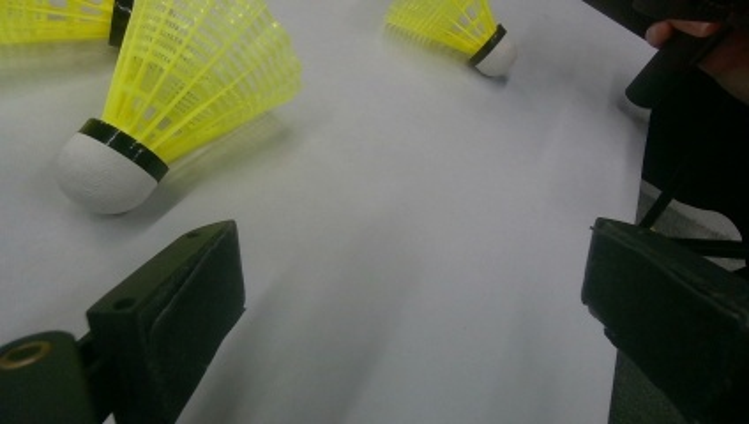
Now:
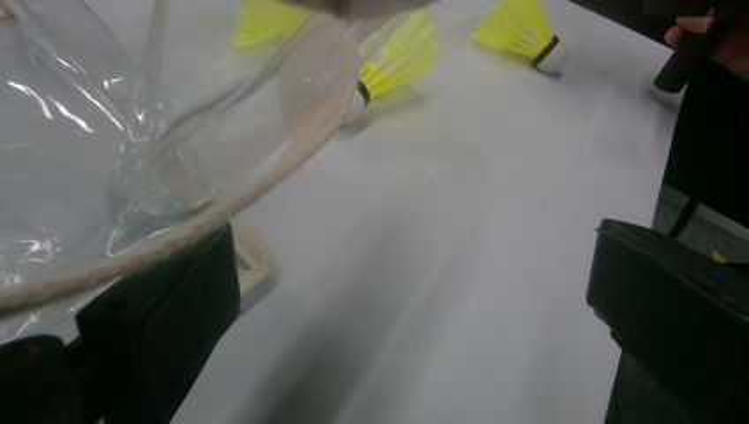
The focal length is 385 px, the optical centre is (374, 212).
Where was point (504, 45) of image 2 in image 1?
[431, 34]
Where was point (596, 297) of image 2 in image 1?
on the gripper
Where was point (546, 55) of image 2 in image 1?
[488, 53]
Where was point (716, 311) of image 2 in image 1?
on the gripper
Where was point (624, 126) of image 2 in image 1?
[587, 157]
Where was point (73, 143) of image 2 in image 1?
out of view
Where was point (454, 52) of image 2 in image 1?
[358, 45]
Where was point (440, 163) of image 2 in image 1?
[300, 268]
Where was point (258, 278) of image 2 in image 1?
out of view
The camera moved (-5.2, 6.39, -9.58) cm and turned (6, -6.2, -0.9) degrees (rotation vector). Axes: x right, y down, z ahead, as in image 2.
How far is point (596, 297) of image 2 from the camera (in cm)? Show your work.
Match in image 1: it moves with the camera, so can't triangulate
Depth ≈ 8.6 cm
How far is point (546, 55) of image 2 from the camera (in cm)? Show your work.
Match in image 1: (488, 53)
Lens distortion: small
With the camera's turn undone = (488, 53) rotated by (-6, 6.2, 0.9) degrees = (532, 95)
Disparity in y = 95 − 55 = 40 px
Pixels from centre = 95 − 212 = -117 px
Depth = (focal length × move down − pixels from centre × move ahead) ÷ disparity = (385 × 6.39 − (-117) × (-9.58)) ÷ 40 = (2460.15 − 1120.86) ÷ 40 = 1339.29 ÷ 40 = 33.5 cm
